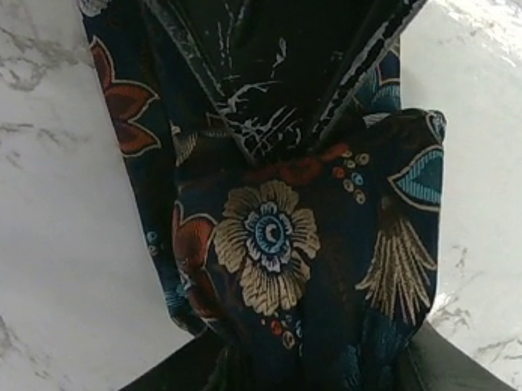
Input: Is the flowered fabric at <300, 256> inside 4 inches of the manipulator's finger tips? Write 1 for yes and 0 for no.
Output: 1
